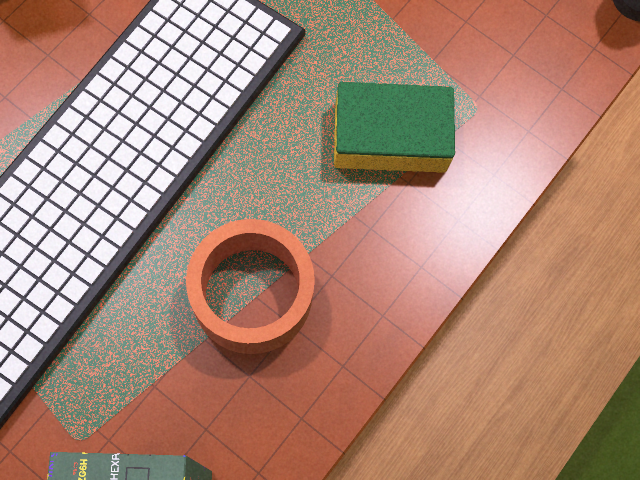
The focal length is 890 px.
Is the sponge at (394, 127) more than 0.6 m from where the picture was taken?
yes
From the camera, how far is the keyboard at (121, 165), in m?
about 0.745 m
Give me the direct distance from the sponge at (394, 127) to the keyboard at (121, 165). Use m.
about 0.230 m
Distance from camera to point (638, 12) minus distance to point (66, 311): what is it, in m?
about 0.108 m
Camera-wise, point (3, 339) or point (317, 20), which is closer?
point (3, 339)
How far back from the lens is point (222, 279), in m?
about 0.735 m
